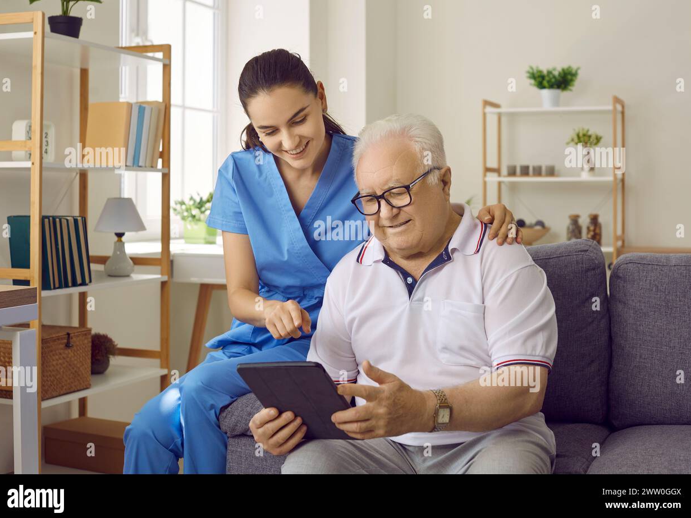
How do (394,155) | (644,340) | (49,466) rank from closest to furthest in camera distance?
(394,155) → (644,340) → (49,466)

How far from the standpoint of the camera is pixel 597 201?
14.2 ft

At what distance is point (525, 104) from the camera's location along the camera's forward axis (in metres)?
4.44

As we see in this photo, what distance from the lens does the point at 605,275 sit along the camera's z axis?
1.79 meters

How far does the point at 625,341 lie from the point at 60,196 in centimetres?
201

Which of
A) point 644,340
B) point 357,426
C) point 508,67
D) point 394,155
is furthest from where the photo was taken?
point 508,67

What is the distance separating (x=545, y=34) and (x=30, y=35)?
3.10 meters

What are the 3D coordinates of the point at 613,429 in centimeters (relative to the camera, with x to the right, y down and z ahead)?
(63, 40, 178)

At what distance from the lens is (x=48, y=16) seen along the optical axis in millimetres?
2567

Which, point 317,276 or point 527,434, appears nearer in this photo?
point 527,434

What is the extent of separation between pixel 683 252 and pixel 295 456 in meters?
3.41

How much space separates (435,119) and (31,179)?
294 cm

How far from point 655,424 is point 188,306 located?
2.43 m

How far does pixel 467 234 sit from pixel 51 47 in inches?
63.7

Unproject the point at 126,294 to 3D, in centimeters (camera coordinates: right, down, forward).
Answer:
(-91, 15, 312)

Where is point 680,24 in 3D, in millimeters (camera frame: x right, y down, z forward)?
(1844, -1291, 4153)

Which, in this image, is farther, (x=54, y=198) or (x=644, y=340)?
(x=54, y=198)

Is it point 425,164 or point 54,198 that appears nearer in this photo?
point 425,164

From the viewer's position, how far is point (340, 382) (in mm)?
1536

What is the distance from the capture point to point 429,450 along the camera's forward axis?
1.41 metres

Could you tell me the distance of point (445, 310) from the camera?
1.44 meters

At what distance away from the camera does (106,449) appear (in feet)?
8.53

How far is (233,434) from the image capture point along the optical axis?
1.65 metres
